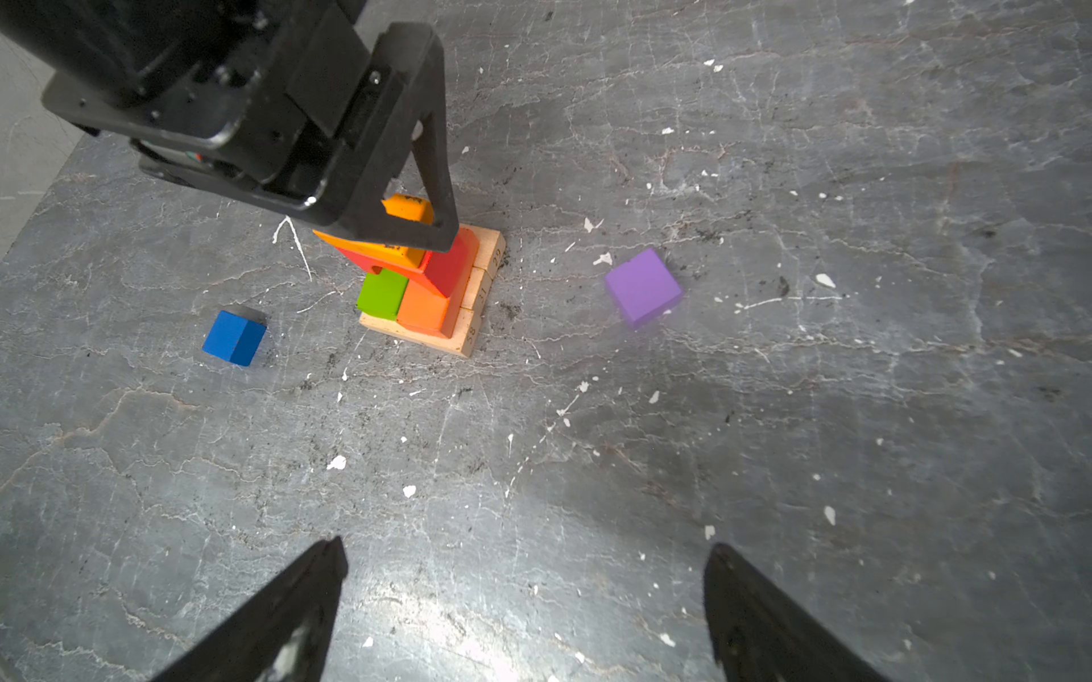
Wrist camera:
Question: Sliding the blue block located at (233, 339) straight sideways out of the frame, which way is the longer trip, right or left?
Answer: Right.

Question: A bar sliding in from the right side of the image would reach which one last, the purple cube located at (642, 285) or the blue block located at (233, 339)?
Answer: The blue block.

